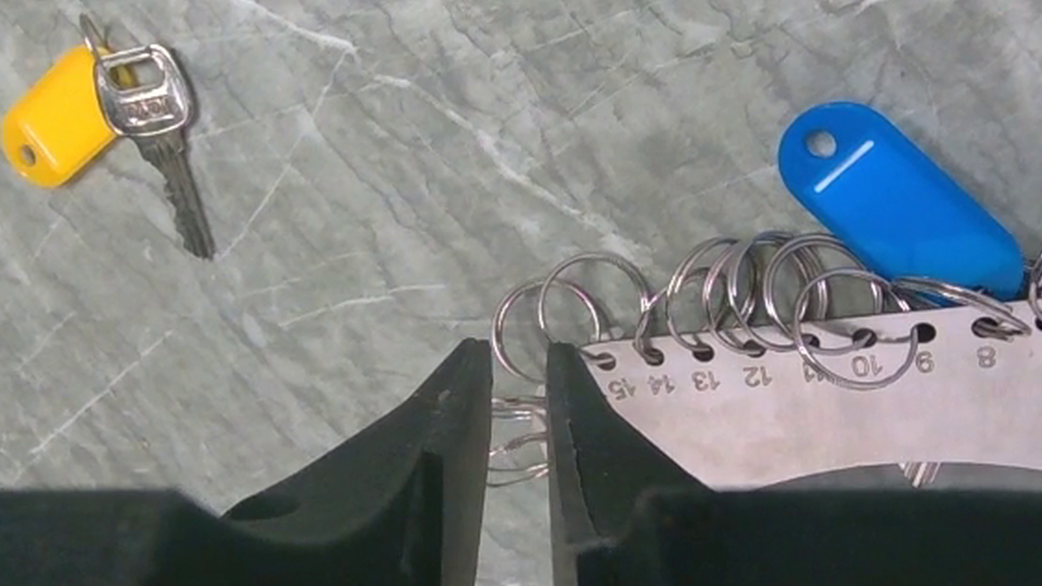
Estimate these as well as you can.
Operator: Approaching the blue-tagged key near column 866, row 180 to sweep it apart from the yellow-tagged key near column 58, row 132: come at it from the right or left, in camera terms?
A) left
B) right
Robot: A)
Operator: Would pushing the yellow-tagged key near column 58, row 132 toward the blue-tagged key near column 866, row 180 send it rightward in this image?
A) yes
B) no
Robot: A)
